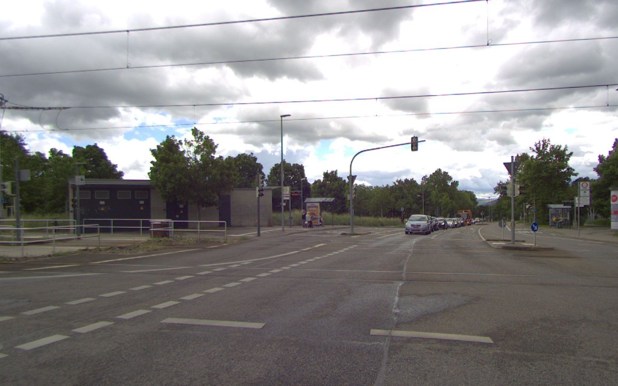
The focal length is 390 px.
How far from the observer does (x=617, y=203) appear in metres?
37.0

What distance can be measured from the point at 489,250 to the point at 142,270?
1260 cm

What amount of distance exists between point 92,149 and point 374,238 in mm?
40217

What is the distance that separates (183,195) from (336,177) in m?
42.2

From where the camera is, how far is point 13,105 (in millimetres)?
20164

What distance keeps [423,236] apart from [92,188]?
78.3 feet

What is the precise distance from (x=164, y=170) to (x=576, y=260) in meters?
23.6

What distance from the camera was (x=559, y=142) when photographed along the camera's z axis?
165ft

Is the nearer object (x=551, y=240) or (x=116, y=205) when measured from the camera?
(x=551, y=240)

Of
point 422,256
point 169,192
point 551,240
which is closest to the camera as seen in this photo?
point 422,256

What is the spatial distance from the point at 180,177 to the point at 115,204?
724cm

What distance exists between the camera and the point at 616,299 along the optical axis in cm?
674

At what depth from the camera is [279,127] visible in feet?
90.9

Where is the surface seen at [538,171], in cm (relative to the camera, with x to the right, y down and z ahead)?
(3023, -267, 5103)

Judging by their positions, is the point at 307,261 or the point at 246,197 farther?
the point at 246,197

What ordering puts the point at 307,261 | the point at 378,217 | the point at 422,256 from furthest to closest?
the point at 378,217, the point at 422,256, the point at 307,261

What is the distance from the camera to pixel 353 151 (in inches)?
1069

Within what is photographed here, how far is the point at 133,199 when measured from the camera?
99.6ft

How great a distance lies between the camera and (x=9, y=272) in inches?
386

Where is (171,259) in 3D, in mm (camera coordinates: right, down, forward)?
(-4310, 1996, 12067)

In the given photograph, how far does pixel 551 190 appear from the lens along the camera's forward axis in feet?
171

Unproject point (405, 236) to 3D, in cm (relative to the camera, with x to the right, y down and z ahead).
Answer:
(543, 237, 2181)
